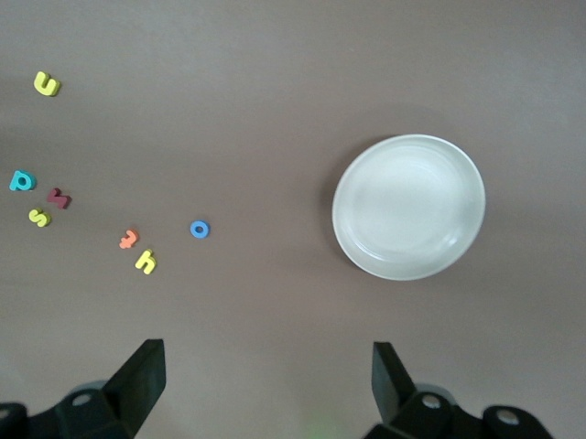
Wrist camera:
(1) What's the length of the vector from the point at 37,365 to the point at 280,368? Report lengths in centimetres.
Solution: around 40.3 centimetres
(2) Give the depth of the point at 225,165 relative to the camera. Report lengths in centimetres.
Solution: around 47.3 centimetres
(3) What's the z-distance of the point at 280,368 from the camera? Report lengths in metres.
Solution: around 0.574 metres
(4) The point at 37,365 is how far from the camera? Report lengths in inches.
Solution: around 22.9 inches
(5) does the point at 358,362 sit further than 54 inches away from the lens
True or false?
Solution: false
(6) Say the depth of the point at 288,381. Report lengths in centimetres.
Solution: around 58.3 centimetres
